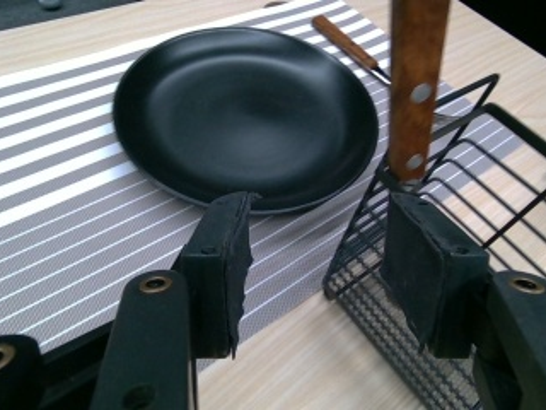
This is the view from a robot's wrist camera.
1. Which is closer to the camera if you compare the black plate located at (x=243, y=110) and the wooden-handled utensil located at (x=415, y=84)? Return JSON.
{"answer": "wooden-handled utensil"}
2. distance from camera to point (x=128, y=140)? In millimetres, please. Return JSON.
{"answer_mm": 270}
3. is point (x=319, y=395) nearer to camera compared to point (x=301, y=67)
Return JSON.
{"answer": true}
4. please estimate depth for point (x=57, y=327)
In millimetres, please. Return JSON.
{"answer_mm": 220}
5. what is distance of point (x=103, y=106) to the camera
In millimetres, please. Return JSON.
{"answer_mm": 318}
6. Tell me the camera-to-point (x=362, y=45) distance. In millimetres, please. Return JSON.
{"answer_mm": 405}
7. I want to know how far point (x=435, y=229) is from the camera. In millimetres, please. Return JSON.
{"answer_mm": 82}
